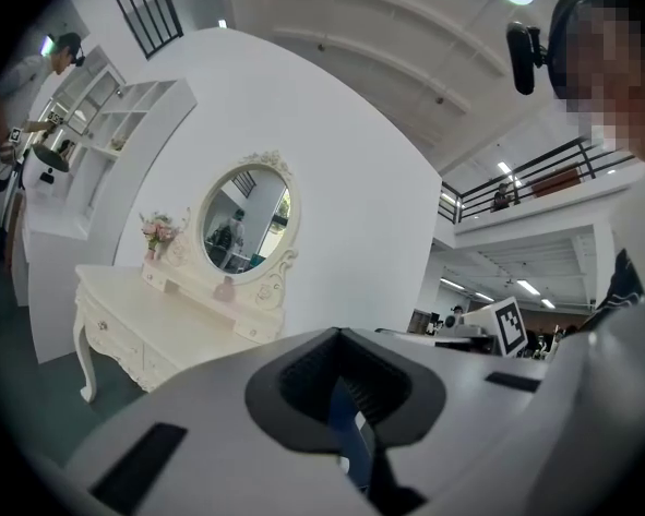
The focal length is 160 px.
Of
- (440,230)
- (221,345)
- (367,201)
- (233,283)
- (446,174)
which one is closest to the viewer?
(221,345)

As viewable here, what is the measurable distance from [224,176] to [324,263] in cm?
69.5

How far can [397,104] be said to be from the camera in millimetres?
2789

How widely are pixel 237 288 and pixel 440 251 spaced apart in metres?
3.655

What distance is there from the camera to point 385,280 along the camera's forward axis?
845mm

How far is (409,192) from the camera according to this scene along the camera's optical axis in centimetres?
89.3

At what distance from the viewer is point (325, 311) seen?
0.793 metres

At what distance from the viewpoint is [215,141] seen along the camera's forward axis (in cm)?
74.9

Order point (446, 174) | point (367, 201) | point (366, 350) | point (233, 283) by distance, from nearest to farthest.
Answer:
point (366, 350) → point (233, 283) → point (367, 201) → point (446, 174)

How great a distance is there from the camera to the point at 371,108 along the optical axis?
890 millimetres

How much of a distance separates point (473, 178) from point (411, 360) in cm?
514.0

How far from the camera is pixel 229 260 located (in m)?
0.778

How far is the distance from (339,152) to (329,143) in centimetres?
8.3

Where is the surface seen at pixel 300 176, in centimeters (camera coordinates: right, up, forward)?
(-11.6, 42.1, 79.0)

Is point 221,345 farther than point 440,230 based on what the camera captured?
No

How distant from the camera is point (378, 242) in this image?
844 mm

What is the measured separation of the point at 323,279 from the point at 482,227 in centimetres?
289.5

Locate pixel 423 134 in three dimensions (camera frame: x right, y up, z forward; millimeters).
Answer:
(2698, 3327, 3293)

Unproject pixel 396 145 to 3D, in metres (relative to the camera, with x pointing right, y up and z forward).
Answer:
(0.490, 0.754, 0.900)

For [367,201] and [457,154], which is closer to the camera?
[367,201]

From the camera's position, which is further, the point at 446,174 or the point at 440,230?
the point at 446,174

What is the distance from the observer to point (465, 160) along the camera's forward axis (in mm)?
2781

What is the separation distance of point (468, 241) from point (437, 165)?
8.400ft
